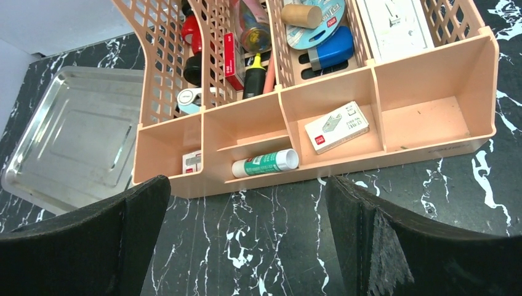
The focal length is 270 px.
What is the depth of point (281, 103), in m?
0.237
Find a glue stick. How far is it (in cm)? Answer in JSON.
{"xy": [281, 160], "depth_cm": 24.7}
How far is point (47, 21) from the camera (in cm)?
53.2
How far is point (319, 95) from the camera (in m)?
0.248
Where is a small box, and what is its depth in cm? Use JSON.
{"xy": [343, 124], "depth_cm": 25.7}
